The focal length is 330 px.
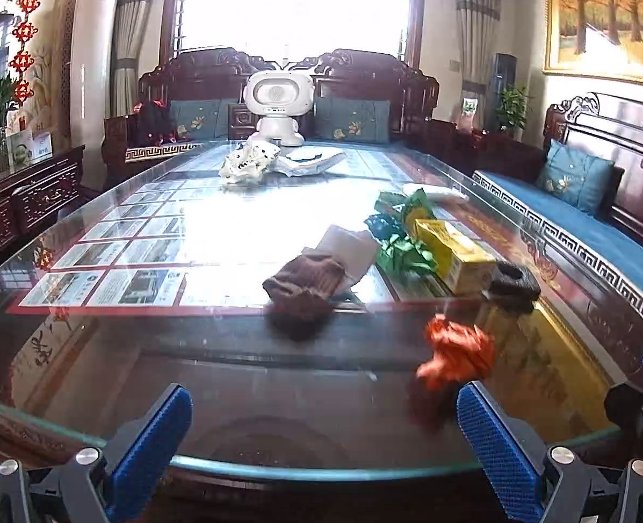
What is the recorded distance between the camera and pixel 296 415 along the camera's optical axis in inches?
7.39

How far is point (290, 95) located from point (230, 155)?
57.9cm

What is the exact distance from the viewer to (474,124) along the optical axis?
188.1 centimetres

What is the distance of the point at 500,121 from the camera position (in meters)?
1.926

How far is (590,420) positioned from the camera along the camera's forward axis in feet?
0.571

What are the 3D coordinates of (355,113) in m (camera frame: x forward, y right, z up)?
(2.105, 0.230, 1.017)

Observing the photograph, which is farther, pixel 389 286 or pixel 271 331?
pixel 389 286

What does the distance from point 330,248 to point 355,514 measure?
254 millimetres

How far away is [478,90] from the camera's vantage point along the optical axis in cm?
210.4

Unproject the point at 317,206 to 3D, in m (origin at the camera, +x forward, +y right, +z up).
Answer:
(0.550, -0.006, 0.093)

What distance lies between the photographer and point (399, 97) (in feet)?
7.021

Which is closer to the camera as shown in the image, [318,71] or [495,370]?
[495,370]

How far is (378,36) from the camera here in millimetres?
2125

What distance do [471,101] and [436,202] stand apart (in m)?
1.727

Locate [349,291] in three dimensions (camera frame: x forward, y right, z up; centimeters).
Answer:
(32.0, 2.7, -2.9)

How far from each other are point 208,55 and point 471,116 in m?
1.890

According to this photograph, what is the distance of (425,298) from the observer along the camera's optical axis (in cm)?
32.0

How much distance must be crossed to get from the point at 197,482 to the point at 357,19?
9.216 ft

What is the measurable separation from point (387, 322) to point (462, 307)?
0.091 meters

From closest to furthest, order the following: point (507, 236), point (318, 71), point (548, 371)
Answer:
point (548, 371) → point (507, 236) → point (318, 71)

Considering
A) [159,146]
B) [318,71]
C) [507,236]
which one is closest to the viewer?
[507,236]

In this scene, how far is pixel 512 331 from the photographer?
0.277 m
